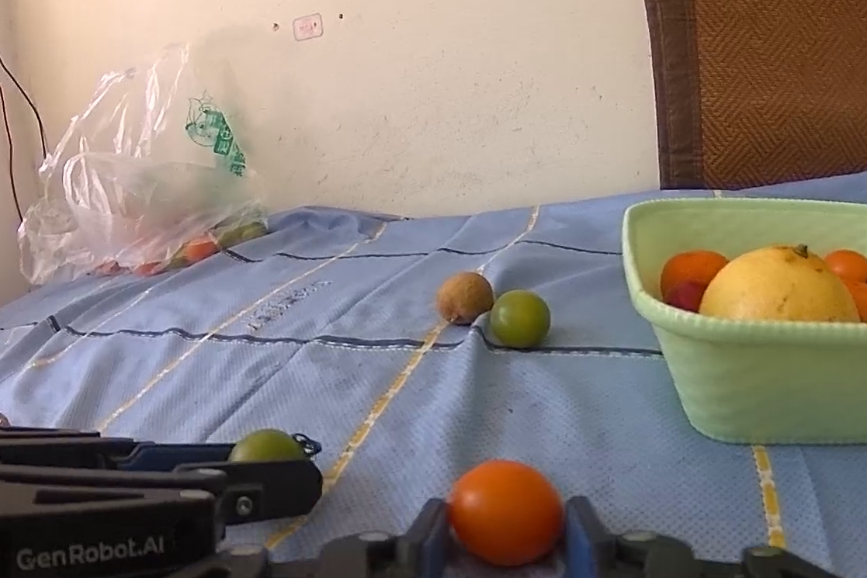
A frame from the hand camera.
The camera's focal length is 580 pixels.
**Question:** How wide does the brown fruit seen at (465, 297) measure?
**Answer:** 30 millimeters

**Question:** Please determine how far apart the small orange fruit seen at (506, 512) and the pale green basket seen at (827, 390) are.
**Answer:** 109 millimeters

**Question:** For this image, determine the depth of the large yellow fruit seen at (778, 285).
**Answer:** 174 millimeters

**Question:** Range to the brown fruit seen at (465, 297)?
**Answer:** 292 millimeters

